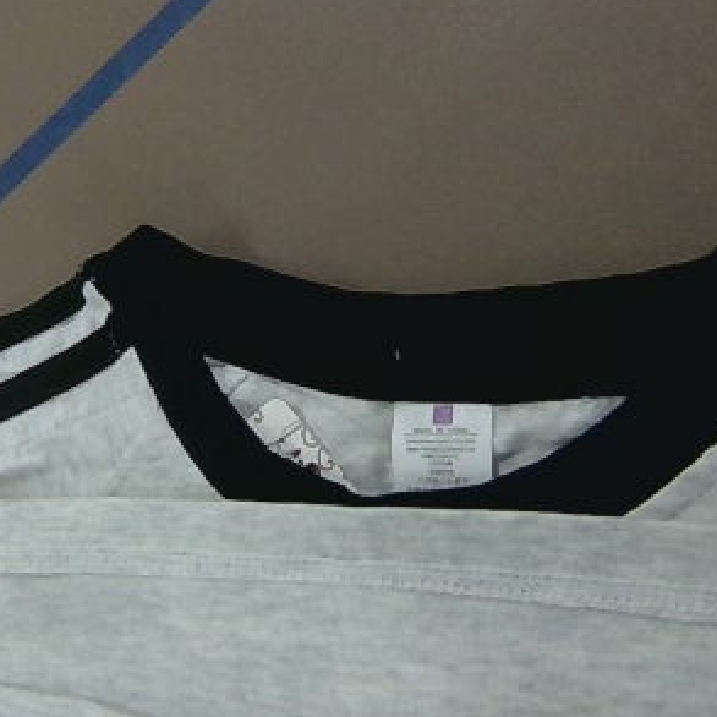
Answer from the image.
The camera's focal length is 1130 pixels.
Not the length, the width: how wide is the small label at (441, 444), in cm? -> 2.5 centimeters
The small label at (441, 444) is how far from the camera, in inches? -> 11.3 inches
